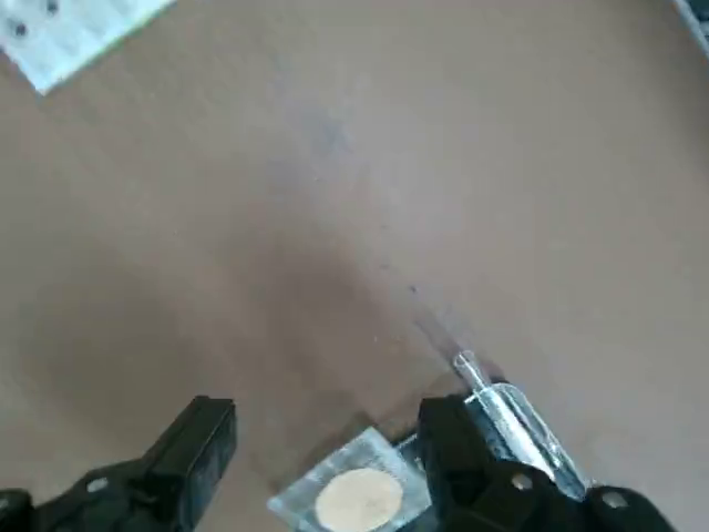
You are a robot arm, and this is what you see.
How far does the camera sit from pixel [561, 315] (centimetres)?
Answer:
About 40.0 cm.
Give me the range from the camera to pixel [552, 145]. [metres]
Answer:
About 0.376 m.
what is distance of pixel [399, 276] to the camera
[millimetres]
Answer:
About 393 mm.
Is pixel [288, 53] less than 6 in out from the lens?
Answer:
No.
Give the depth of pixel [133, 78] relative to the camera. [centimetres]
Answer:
About 36.4 cm.
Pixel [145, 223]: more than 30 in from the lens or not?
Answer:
No.
